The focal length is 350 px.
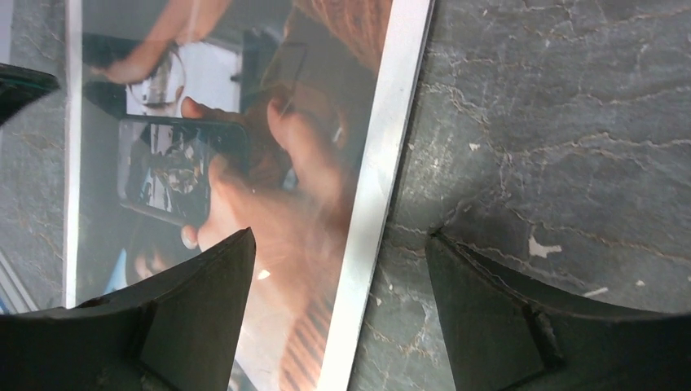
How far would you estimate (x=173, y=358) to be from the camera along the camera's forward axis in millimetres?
78

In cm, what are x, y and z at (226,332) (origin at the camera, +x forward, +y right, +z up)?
(11.2, -3.8, -4.4)

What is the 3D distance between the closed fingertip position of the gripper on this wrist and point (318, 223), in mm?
33

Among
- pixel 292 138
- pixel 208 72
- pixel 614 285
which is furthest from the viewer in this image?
pixel 208 72

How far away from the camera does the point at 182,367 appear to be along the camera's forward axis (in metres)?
0.082

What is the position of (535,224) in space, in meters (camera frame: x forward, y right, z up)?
(0.133, 0.073, -0.010)

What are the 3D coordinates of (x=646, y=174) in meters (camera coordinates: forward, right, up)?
(0.115, 0.099, 0.007)

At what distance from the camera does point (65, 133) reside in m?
0.317

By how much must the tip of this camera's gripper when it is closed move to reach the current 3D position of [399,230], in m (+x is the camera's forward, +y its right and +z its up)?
(0.011, 0.027, 0.002)

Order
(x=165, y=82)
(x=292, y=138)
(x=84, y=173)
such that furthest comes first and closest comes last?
(x=84, y=173), (x=165, y=82), (x=292, y=138)

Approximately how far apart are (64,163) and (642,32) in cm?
41.2

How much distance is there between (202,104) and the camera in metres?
0.215

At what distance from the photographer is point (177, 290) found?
82 millimetres

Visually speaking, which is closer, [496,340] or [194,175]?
[496,340]

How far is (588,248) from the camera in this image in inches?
4.91

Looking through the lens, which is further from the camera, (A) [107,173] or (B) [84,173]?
(B) [84,173]

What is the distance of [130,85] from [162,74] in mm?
40

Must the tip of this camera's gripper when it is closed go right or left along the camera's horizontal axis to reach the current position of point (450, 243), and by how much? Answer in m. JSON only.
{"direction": "right", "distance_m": 0.039}

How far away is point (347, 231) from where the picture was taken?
17.2cm

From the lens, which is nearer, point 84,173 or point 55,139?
point 84,173

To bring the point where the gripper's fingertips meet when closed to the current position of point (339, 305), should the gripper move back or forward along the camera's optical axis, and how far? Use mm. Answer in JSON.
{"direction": "forward", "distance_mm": 29}

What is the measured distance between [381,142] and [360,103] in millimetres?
21

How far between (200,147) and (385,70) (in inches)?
5.09

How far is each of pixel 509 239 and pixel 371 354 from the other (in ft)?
0.291

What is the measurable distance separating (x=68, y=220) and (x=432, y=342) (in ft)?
1.143

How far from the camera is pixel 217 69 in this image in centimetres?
20.5

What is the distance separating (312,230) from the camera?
182 mm
